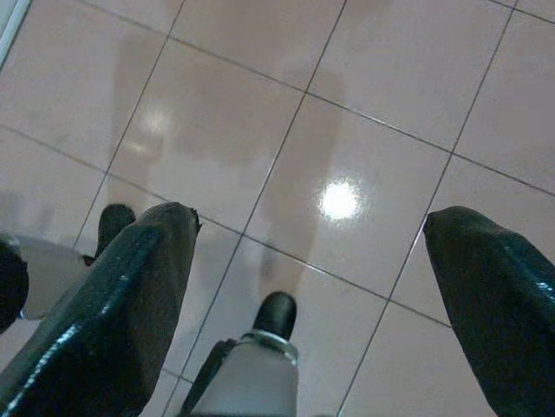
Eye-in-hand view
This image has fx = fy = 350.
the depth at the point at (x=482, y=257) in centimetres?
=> ~7.3 centimeters.
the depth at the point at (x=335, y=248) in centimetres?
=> ~62.8 centimeters.
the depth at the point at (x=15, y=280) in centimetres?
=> ~31.8 centimeters.
